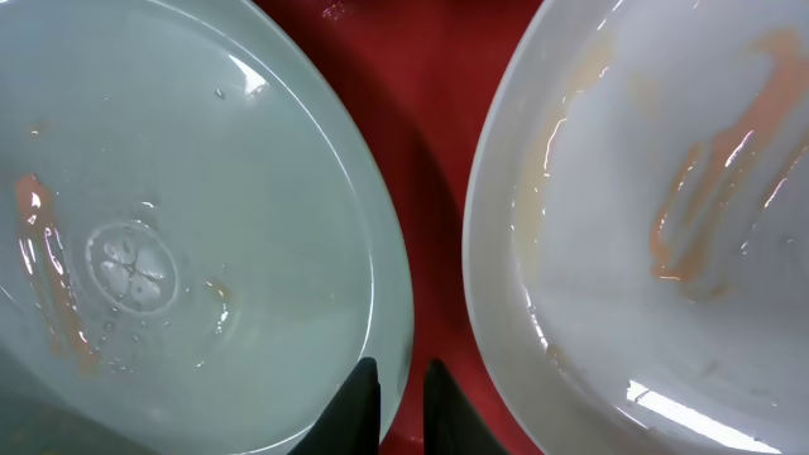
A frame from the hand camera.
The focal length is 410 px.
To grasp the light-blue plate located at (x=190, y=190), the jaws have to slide left.
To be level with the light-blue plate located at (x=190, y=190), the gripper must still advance 1.3 in.
